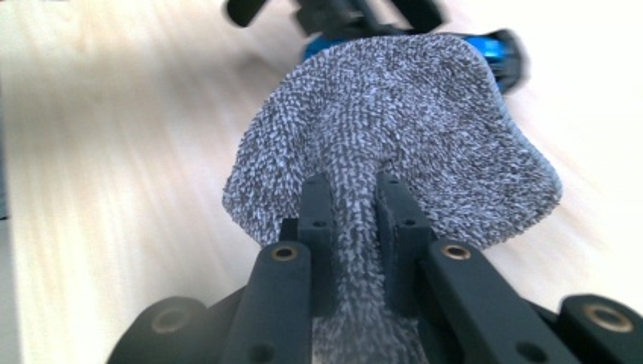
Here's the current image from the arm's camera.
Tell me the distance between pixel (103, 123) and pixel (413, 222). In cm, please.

28.1 cm

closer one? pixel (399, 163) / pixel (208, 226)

pixel (399, 163)

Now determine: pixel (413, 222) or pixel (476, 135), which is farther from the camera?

pixel (476, 135)

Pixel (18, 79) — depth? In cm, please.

30.3 cm

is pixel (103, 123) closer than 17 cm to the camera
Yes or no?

no

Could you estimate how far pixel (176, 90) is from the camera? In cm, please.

28.3 cm

